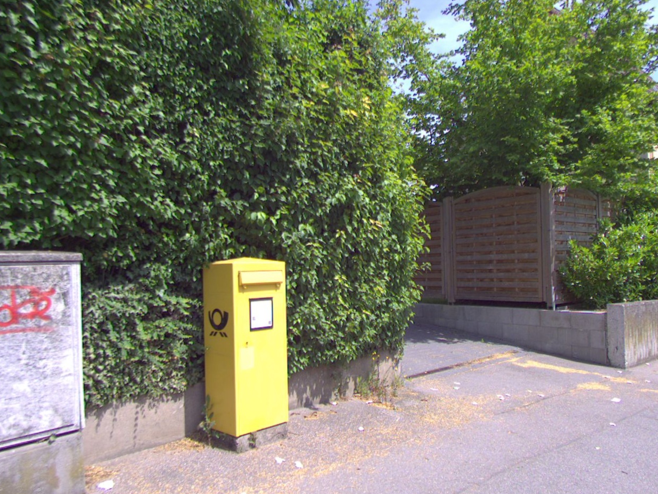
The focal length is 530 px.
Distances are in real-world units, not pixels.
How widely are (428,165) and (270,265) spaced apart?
6312mm

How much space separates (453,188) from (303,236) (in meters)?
6.65

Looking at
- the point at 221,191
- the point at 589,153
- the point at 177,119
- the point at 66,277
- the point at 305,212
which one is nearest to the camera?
the point at 66,277

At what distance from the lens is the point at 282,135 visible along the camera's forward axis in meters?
4.15

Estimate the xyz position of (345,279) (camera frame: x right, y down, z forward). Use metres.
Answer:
(0.15, 0.30, 4.97)

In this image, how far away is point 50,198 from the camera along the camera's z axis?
10.2ft

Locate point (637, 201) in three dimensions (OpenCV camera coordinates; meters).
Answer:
(6.11, -0.86, 10.71)

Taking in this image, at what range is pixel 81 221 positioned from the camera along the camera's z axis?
10.5ft

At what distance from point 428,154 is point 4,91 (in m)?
8.45

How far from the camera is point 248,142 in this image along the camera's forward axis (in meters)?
4.00

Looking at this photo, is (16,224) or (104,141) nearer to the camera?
(16,224)

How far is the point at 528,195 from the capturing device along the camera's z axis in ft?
29.2

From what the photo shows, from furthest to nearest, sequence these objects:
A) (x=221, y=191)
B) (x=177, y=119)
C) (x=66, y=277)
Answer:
1. (x=221, y=191)
2. (x=177, y=119)
3. (x=66, y=277)

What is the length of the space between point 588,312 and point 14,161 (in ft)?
26.8

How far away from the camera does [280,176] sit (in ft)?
13.9

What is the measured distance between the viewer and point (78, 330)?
10.9 feet

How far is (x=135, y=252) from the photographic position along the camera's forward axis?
364 centimetres

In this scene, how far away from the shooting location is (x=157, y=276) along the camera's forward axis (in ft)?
12.3

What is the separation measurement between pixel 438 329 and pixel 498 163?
3007mm

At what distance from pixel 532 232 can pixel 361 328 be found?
4888 millimetres

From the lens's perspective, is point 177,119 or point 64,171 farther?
point 177,119

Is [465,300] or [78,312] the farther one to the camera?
[465,300]

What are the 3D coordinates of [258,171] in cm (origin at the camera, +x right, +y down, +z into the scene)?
(-56, -57, 419)
